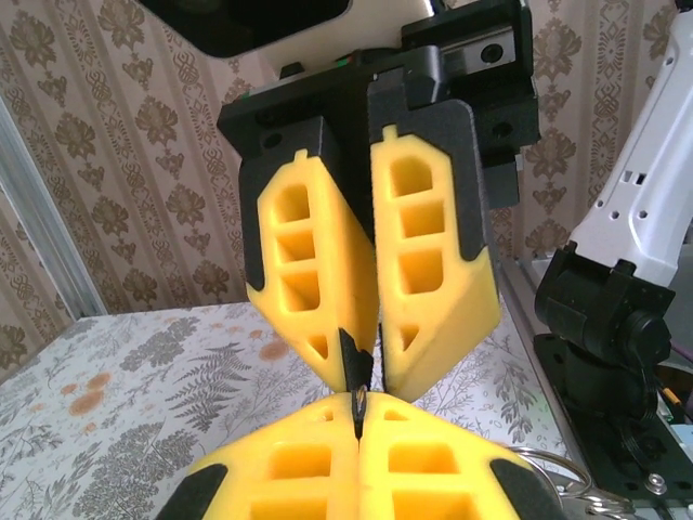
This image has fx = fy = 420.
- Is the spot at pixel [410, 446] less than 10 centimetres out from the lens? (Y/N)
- Y
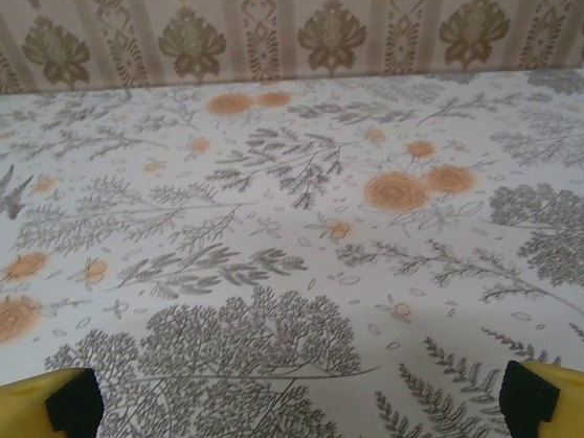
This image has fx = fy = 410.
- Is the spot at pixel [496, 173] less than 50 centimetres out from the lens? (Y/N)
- Y
